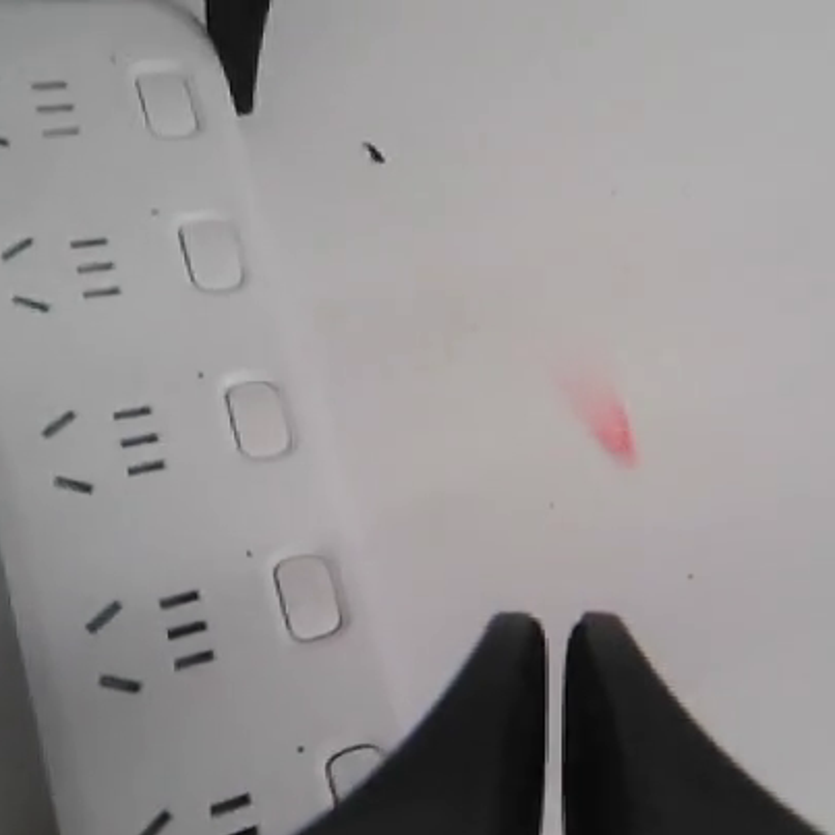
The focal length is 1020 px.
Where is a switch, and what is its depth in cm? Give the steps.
Position in the image: (257, 415)
Edges: (250, 382), (267, 459)
Span in the image = √((267 - 250)² + (459 - 382)²) = 79 px
Real span ≈ 1.8 cm
Depth = focal length · real span / span in the image = 1020 · 1.8 / 79 = 23.2 cm
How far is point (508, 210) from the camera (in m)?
0.310
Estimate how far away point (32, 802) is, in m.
0.215
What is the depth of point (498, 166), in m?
0.313
